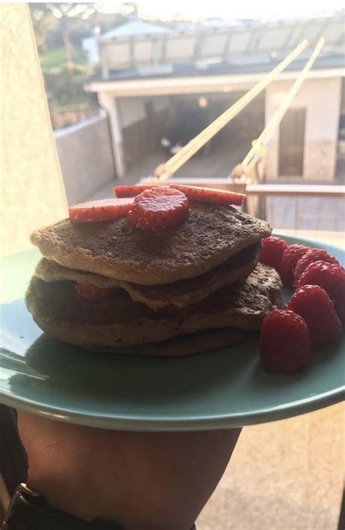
From where the picture was taken, the pancake near column 142, row 318 is about 30.4cm away.
A string stretched from the red raspberry near column 284, row 342 to the sliced strawberry near column 209, row 195 would measure 8.6cm.
The red raspberry near column 284, row 342 has a depth from the camera of 28.2cm.
The distance from the camera to the sliced strawberry near column 209, row 195 is 33.5cm.
The estimated distance from the top pancake near column 153, row 249 to the stack of pancakes near column 155, row 283 is 1.7cm.
